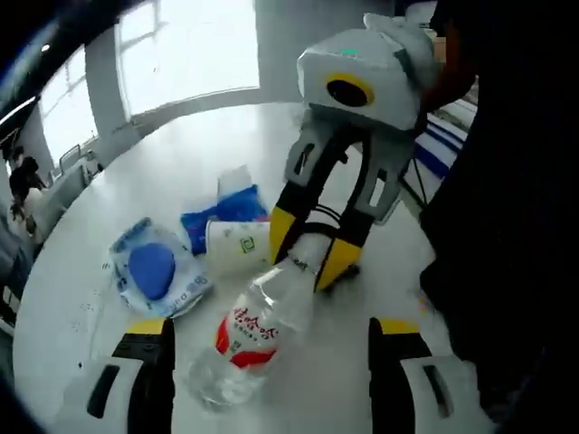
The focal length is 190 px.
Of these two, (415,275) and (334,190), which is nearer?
(415,275)

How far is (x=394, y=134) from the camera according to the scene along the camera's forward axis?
0.324 feet

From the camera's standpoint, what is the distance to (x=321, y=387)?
0.492 feet

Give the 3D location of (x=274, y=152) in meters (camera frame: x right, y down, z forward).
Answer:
(-0.015, -0.222, 0.524)

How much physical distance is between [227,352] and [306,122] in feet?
0.585

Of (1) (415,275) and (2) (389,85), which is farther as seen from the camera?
(1) (415,275)

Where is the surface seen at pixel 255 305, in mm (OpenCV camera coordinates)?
(-16, 50, 119)

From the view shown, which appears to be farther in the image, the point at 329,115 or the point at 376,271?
the point at 376,271

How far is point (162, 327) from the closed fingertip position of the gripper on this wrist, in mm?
75

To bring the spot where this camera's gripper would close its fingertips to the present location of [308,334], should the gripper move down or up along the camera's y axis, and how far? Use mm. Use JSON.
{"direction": "down", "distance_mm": 70}

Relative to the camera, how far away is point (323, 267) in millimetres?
141

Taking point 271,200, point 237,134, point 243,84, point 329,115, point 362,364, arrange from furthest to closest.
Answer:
1. point 243,84
2. point 237,134
3. point 271,200
4. point 362,364
5. point 329,115

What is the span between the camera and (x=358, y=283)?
23.4cm

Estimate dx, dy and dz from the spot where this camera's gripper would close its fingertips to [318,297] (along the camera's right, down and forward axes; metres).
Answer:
(0.051, 0.034, 0.103)

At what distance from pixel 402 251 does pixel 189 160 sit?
0.623m

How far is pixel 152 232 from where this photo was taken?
29.9 cm

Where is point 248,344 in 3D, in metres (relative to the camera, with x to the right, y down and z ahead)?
(-0.021, 0.076, 0.109)

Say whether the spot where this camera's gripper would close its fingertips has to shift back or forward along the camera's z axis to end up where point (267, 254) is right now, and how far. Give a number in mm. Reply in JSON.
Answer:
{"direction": "forward", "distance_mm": 96}

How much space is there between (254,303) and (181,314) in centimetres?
14.3

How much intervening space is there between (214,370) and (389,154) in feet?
0.869

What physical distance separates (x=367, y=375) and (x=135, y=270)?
0.363 metres

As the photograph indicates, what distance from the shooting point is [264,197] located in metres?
0.373

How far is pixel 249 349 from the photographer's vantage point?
0.355ft

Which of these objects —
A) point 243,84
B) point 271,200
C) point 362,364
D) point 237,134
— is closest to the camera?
point 362,364

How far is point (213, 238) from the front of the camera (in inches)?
8.25

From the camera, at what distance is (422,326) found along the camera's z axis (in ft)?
0.574

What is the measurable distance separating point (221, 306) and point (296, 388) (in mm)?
137
